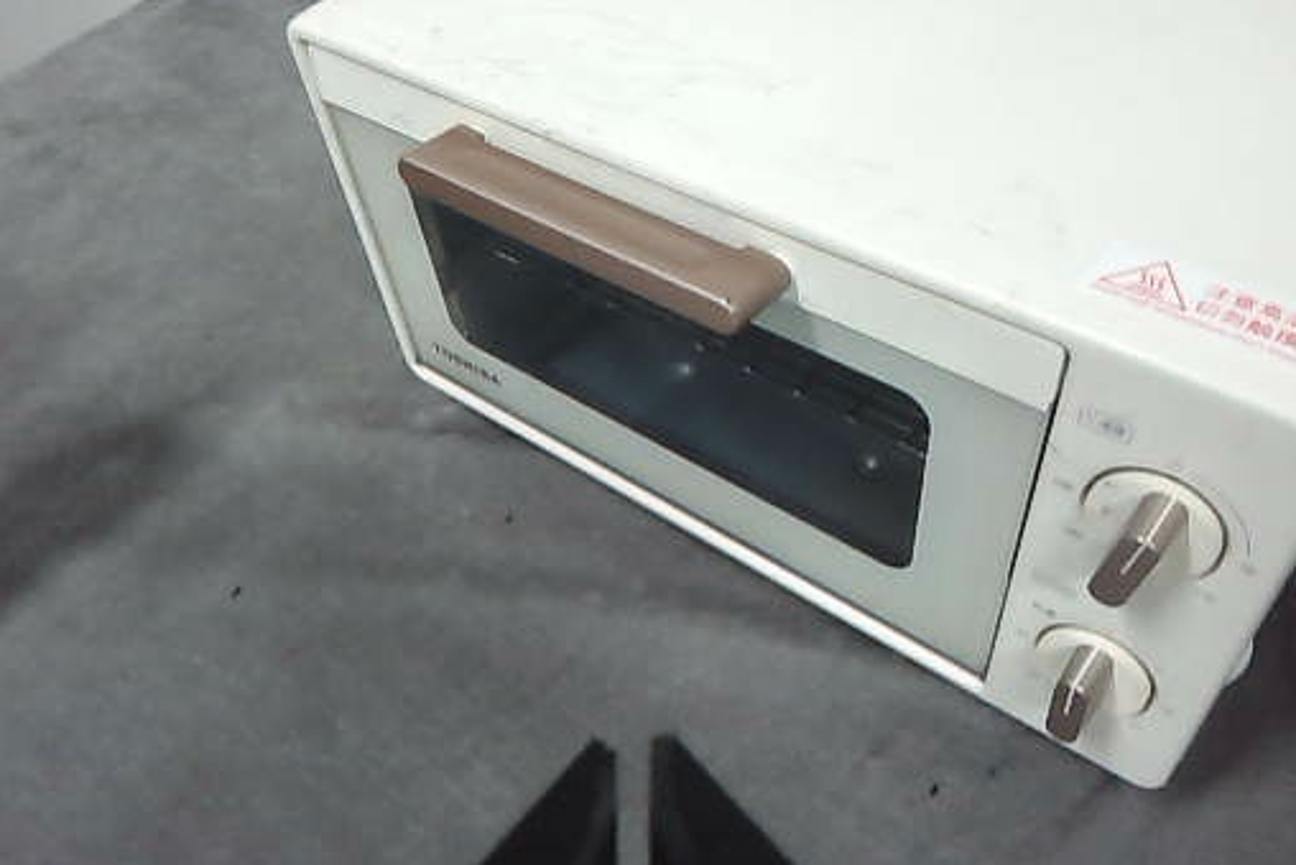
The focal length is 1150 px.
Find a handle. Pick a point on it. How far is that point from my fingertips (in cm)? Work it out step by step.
Where the fingertips would meet: pixel (636, 777), depth ~ 12.3 cm
Handle: pixel (713, 281), depth ~ 32.3 cm
Ahead = object depth - fingertip depth = 32.3 - 12.3 = 20.0 cm
Right of the fingertips ~ 2.3 cm
Down from the fingertips ~ -9.1 cm
Total distance = sqrt(ahead**2 + right**2 + down**2) = sqrt(20.0**2 + 2.3**2 + (-9.1)**2) = 22.1 cm
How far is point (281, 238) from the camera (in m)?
0.675
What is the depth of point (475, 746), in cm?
45.4
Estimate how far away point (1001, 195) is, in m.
0.314
